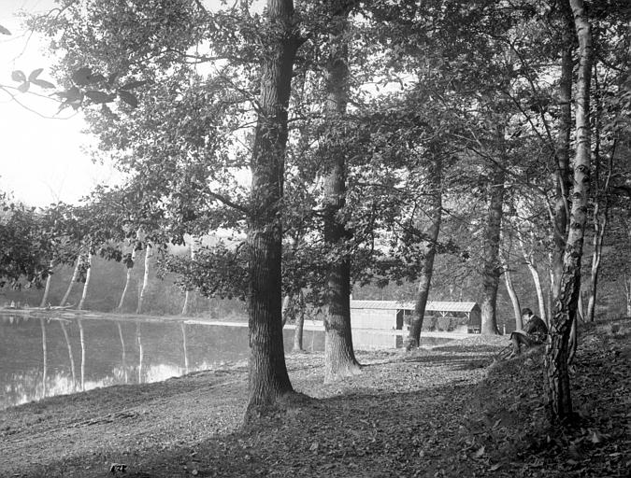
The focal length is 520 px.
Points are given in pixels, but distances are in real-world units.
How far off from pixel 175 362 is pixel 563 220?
14958 millimetres

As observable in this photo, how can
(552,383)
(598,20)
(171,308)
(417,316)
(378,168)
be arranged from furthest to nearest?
(171,308)
(417,316)
(378,168)
(598,20)
(552,383)

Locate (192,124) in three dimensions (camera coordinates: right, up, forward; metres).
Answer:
(-1.86, 1.72, 7.78)

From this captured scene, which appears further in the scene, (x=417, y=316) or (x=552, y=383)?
(x=417, y=316)

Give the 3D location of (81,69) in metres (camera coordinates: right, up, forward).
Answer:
(-0.96, 0.69, 2.11)

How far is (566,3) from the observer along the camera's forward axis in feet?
25.1

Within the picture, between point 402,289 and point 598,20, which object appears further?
point 402,289

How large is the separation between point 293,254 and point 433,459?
242 inches

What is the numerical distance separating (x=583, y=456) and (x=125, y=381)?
14.6 meters

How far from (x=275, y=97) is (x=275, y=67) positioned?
21.0 inches

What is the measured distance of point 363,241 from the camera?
9.26 metres

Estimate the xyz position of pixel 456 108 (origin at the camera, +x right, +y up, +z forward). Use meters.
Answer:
(2.16, 1.99, 7.90)

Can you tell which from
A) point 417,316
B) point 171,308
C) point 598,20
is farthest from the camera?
point 171,308

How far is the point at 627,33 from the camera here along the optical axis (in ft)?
25.0

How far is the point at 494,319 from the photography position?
2028cm

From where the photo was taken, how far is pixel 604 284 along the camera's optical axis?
129ft

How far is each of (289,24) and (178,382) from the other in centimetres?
988

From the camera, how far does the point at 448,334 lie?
34125 millimetres

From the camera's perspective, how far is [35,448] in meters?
8.04

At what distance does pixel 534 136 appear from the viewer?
8.92m

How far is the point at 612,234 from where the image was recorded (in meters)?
17.4

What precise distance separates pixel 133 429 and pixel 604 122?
8655 millimetres

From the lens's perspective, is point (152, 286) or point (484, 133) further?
point (152, 286)
